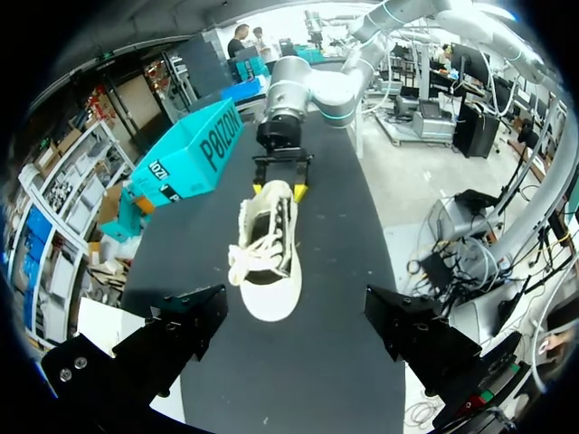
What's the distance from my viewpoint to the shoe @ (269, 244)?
about 10.2in
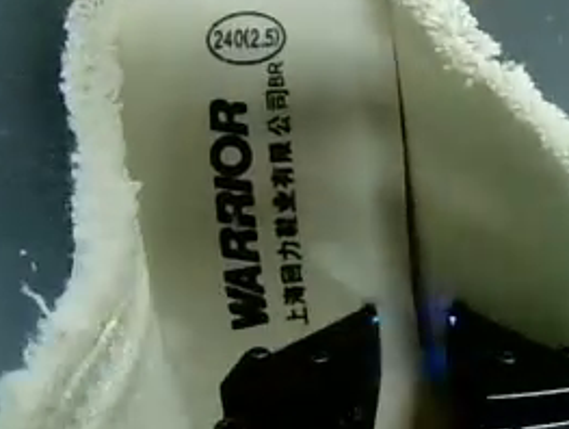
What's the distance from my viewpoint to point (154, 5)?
about 3.6in
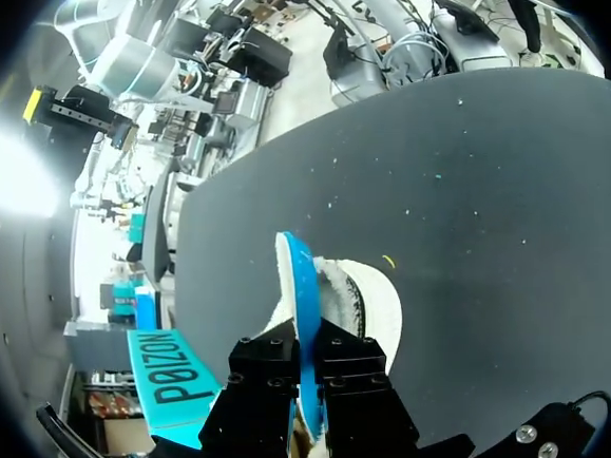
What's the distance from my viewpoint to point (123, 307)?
about 48.7in
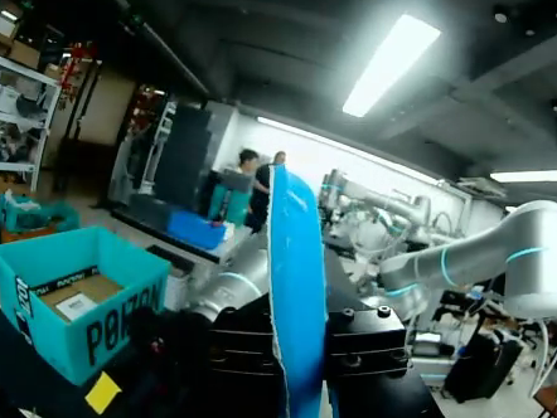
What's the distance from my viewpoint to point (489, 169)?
about 142.2in
